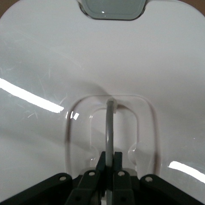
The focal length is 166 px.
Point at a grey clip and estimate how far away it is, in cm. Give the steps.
Position in the image: (113, 10)
Opposite edges: (82, 10), (143, 10)
Span in pixels = 143 − 82 = 61 px
Physical span ≈ 5.8 cm
Distance from the camera = focal length × physical span ÷ span in pixels = 166 × 5.8 ÷ 61 = 15.8 cm
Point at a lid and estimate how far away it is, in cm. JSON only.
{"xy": [69, 64], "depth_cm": 16.1}
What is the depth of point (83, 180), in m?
0.109
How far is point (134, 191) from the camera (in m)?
0.107
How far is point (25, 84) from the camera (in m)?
0.160
